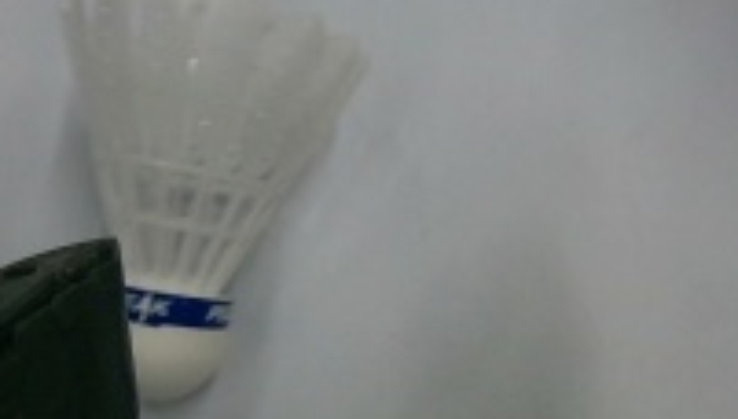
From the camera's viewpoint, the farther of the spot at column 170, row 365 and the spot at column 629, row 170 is the spot at column 629, row 170.
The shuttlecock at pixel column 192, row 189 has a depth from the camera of 15.4 cm.
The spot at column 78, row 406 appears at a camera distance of 8.2 cm.
